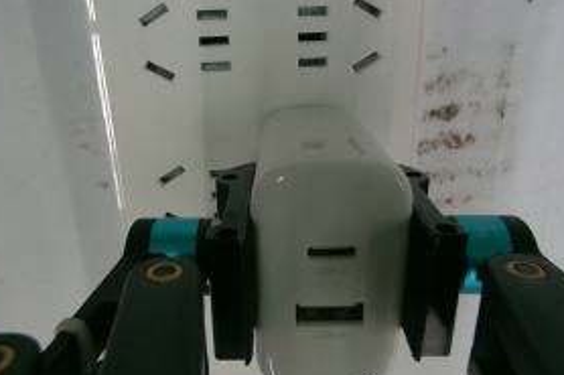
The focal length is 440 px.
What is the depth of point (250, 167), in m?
0.12
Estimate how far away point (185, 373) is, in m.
0.05
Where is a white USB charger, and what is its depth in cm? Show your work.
Pixel: (331, 274)
Opposite edges: (258, 247), (406, 247)
Size in pixels = 406 - 258 = 148 px
Real size ≈ 2.8 cm
Distance from the camera = focal length * real size / size in pixels = 440 * 2.8 / 148 = 8.3 cm
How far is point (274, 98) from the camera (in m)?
0.12
